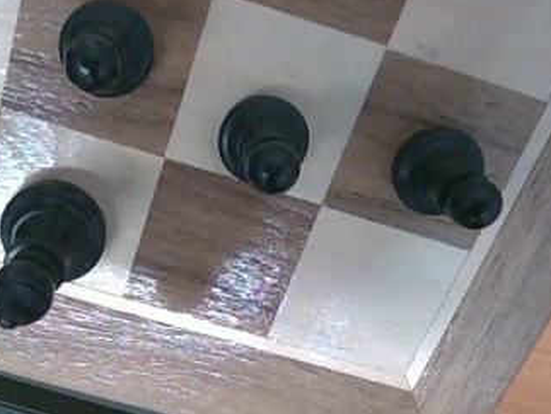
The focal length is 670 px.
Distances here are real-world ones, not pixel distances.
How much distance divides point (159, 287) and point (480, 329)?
0.215 ft

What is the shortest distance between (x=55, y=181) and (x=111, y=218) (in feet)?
0.041

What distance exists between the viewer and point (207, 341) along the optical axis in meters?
0.135

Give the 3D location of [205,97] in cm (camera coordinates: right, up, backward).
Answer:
(-1.2, 1.9, -11.9)

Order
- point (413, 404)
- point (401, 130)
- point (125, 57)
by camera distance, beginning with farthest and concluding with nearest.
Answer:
point (413, 404)
point (401, 130)
point (125, 57)

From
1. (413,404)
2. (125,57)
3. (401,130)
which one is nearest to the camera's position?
(125,57)

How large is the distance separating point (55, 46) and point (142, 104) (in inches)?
0.70

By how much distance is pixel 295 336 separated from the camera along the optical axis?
13.7cm

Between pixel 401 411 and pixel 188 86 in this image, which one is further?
pixel 401 411

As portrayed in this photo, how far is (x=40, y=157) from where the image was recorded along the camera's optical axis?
11.9cm

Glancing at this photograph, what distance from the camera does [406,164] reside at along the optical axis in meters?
0.121

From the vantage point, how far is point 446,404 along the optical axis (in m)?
0.146

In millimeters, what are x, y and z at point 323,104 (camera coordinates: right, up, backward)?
(8, 18, -122)

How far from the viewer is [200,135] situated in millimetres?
121

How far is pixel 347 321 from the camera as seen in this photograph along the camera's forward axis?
0.137 meters

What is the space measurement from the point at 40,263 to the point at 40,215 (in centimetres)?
1.5

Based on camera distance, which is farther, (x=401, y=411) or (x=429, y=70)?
(x=401, y=411)

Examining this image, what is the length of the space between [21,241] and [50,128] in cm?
2.1

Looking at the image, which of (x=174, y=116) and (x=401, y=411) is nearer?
(x=174, y=116)

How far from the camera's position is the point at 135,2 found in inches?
4.42

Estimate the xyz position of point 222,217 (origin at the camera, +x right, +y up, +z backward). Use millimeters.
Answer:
(-10, -2, -127)

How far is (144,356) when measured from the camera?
135 mm
